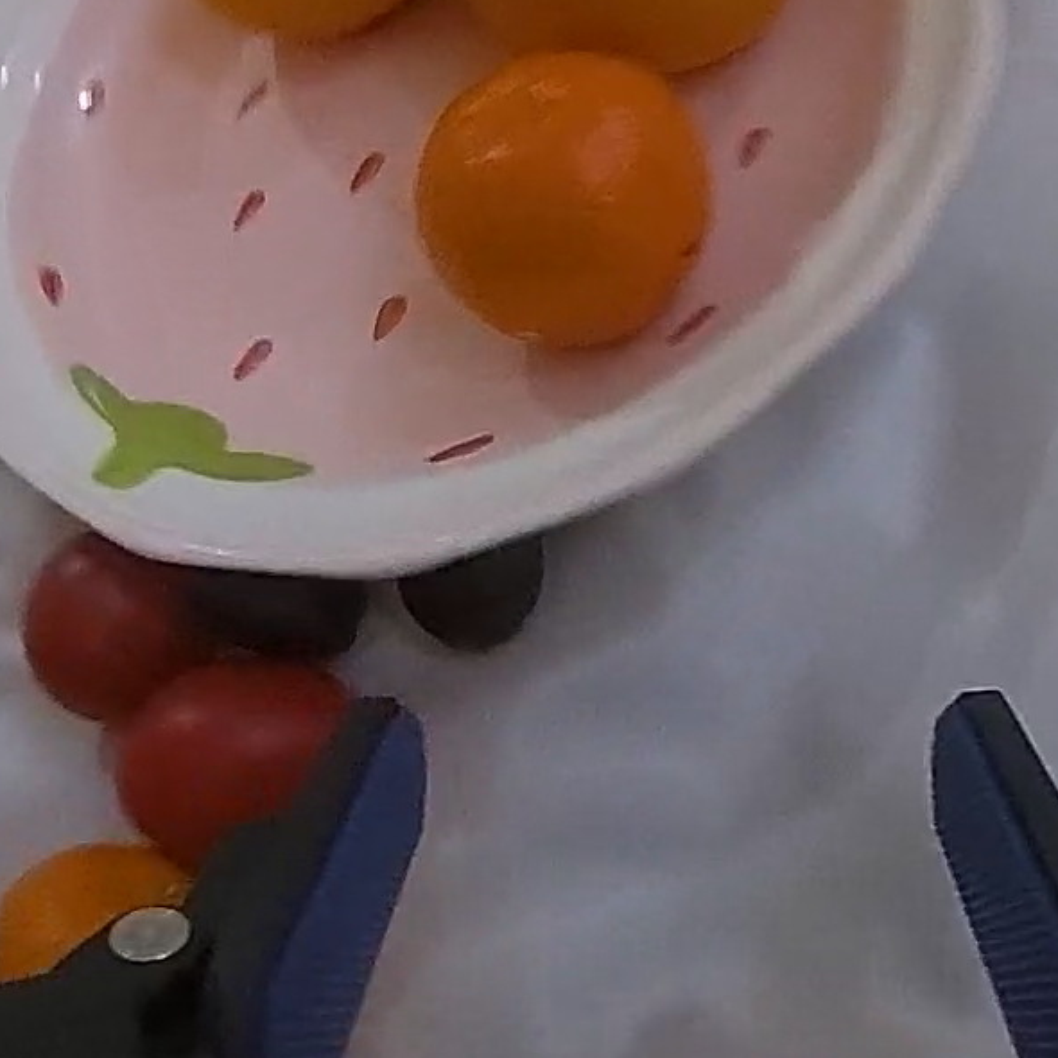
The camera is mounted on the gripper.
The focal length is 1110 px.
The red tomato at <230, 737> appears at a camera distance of 14.2 cm.
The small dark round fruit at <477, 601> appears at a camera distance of 15.4 cm.
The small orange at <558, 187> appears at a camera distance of 14.5 cm.
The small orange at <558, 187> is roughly 4.2 cm across.
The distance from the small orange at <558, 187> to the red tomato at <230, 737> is 8.9 cm.
